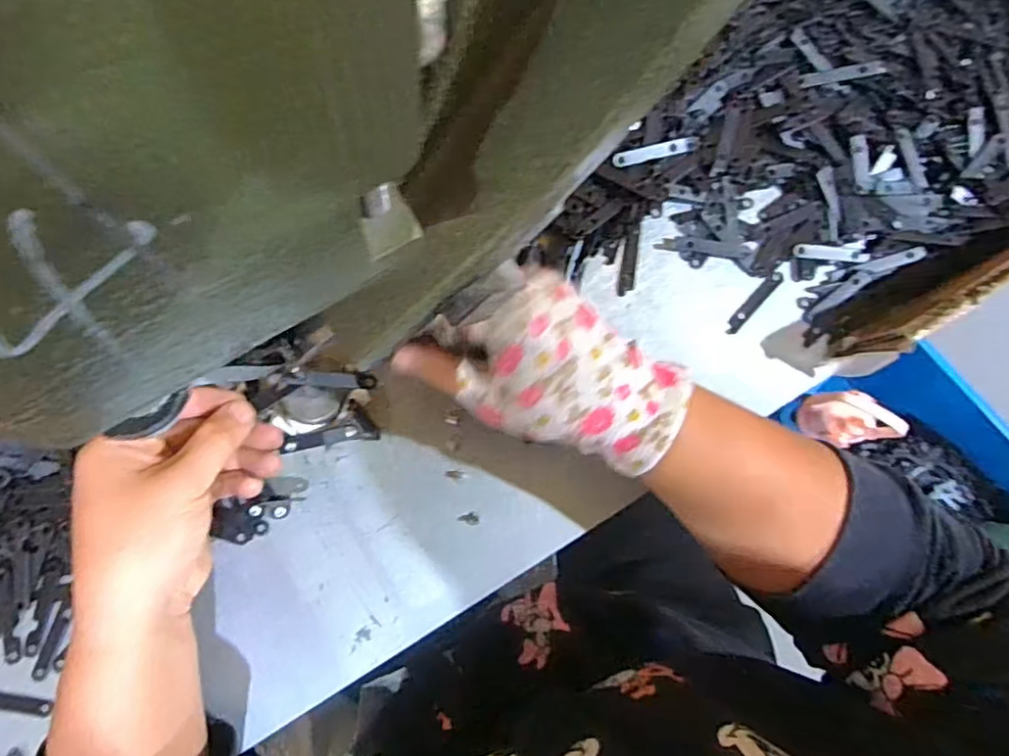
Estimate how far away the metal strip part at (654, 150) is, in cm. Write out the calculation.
Endpoints: (611, 162), (698, 142)
Real span ≈ 5.7 cm
Span in pixels = sqrt((698 - 611)^2 + (162 - 142)^2) = 89 px
Focal length ≈ 620 px
Depth = focal length * real span / span in pixels = 620 * 5.7 / 89 = 39.7 cm
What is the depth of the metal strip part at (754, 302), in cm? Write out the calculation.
Endpoints: (781, 272), (726, 332)
Real span ≈ 5.2 cm
Span in pixels = sqrt((781 - 726)^2 + (332 - 272)^2) = 81 px
Depth = focal length * real span / span in pixels = 620 * 5.2 / 81 = 39.8 cm
